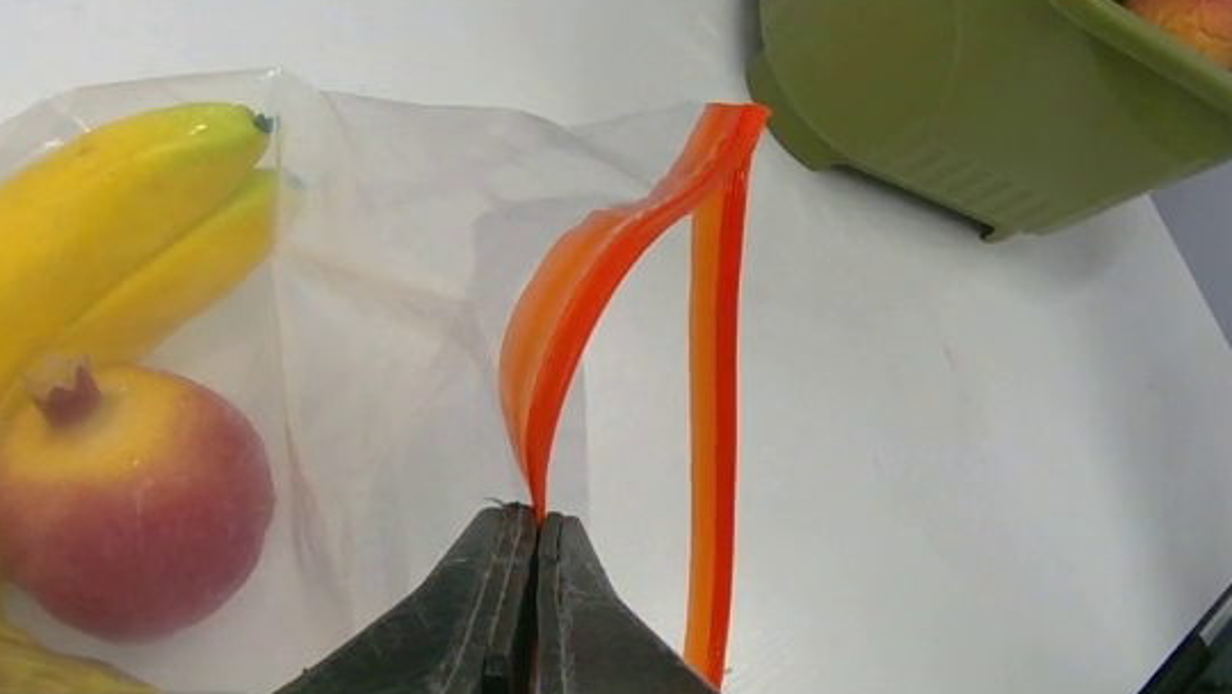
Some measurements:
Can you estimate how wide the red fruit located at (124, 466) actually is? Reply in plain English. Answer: Close to 0.071 m.
